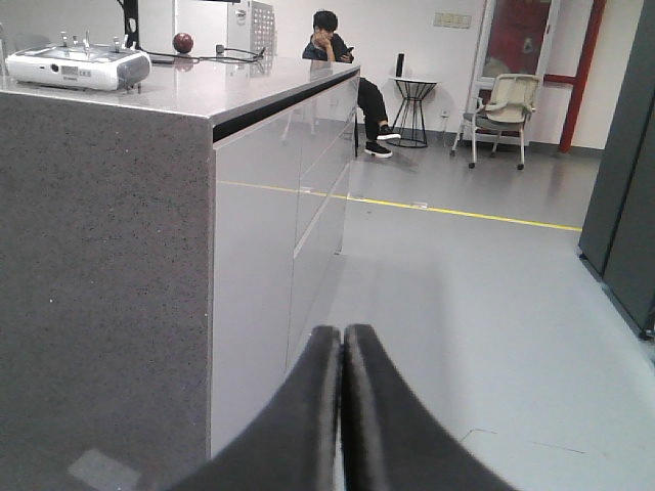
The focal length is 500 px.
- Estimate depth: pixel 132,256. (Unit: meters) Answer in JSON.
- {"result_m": 0.70}
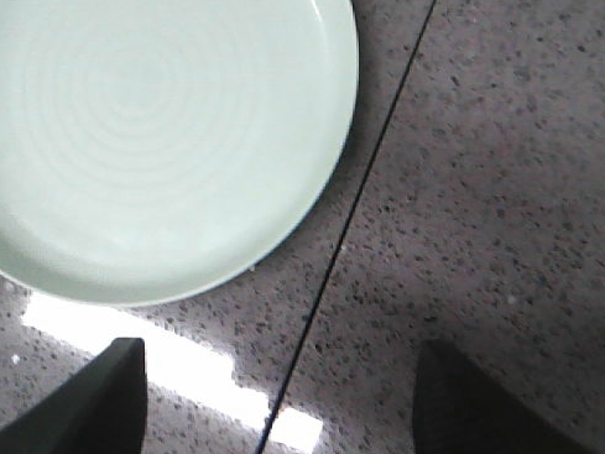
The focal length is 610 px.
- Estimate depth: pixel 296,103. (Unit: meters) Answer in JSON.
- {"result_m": 0.25}
